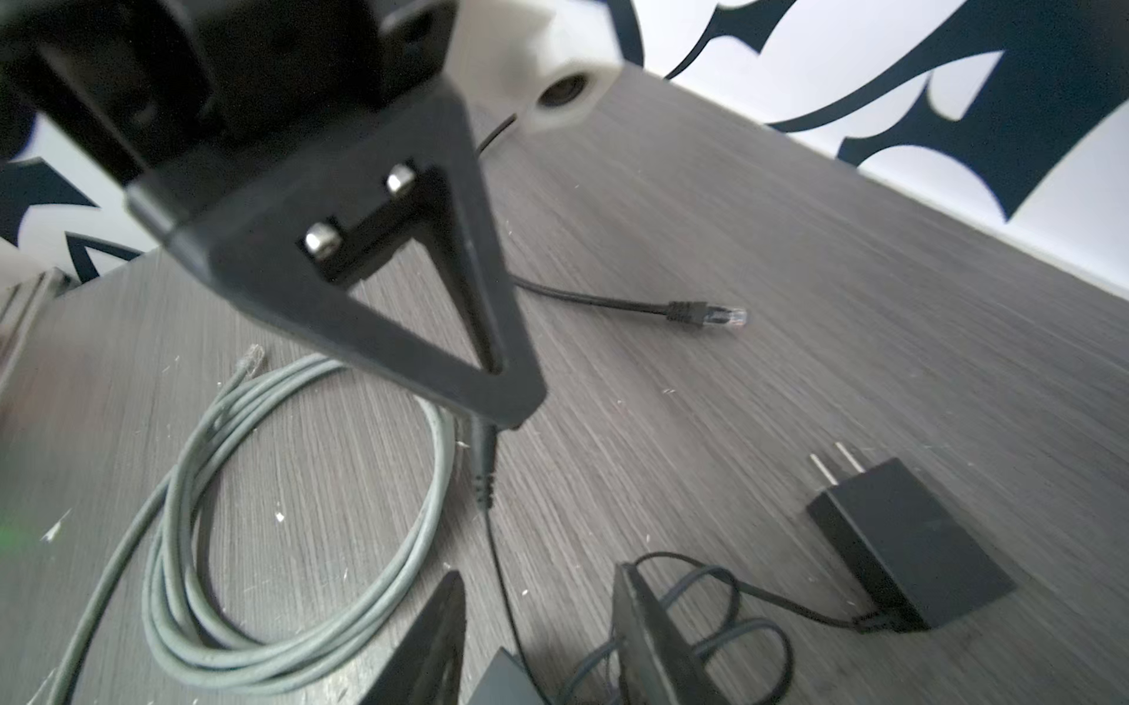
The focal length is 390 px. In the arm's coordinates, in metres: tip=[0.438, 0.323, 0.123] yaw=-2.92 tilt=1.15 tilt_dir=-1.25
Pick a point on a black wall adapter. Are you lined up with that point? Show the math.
Black wall adapter: pixel (927, 574)
Spot straight below the gripper: (586, 630)
Error right in the picture ≈ 0.127 m
Error up in the picture ≈ 0.009 m
Picture right, in the arm's axes = (cos(yaw), sin(yaw)) = (cos(-2.92), sin(-2.92)) = (-0.976, -0.220)
Picture up, in the arm's axes = (-sin(yaw), cos(yaw)) = (0.220, -0.976)
Move = error right · picture right + error up · picture up = 0.127 · (-0.976, -0.220) + 0.009 · (0.220, -0.976) = (-0.122, -0.037) m
Target = tip + move = (0.438, 0.323) + (-0.122, -0.037) = (0.316, 0.286) m
Length of the move = √((-0.122)² + (-0.037)²) = 0.127 m
Lined up (within 0.02 m)? 0.127 ≥ 0.02, so no
